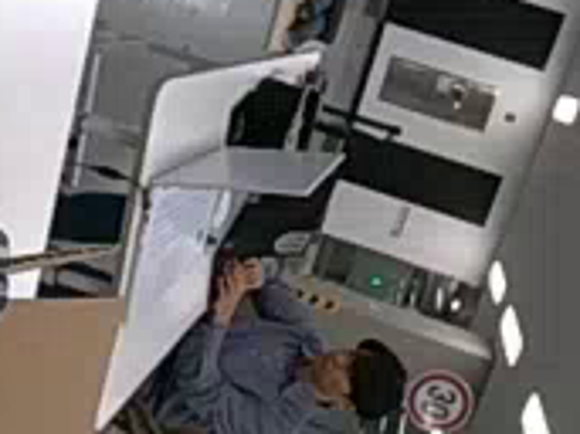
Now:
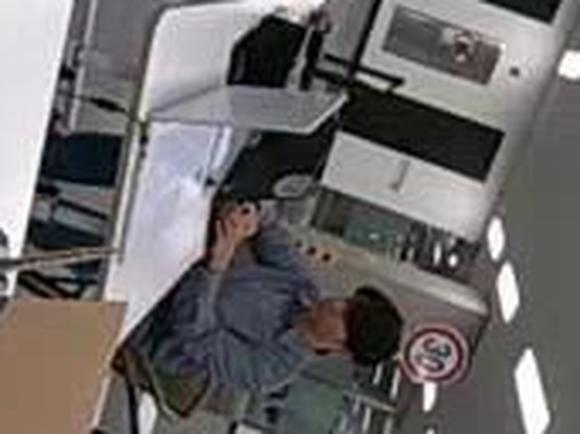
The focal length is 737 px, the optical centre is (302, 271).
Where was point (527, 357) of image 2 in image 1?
[533, 402]
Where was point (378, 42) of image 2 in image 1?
[374, 92]
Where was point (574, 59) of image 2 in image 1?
[568, 104]
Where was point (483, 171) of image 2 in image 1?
[482, 215]
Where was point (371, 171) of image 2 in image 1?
[371, 218]
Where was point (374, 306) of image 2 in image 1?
[377, 359]
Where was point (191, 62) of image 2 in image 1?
[191, 130]
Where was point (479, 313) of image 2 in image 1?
[483, 358]
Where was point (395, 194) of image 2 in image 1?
[395, 241]
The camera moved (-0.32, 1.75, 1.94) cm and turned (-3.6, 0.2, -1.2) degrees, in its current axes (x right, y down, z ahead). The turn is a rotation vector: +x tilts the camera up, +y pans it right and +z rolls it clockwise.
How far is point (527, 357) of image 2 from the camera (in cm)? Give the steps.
Match in image 1: (533, 402)
Lens distortion: small
Without the rotation = (533, 402) rotated by (3.6, -0.2, 1.2) degrees = (526, 359)
Disparity in y = 359 − 357 = 2 px, too small to triangulate
Estimated depth ≈ 609.5 cm
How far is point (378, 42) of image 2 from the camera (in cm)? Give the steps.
Match in image 1: (374, 92)
Lens distortion: small
Without the rotation = (374, 92) rotated by (3.6, -0.2, 1.2) degrees = (377, 44)
Disparity in y = 44 − 42 = 2 px, too small to triangulate
Estimated depth ≈ 1012.2 cm
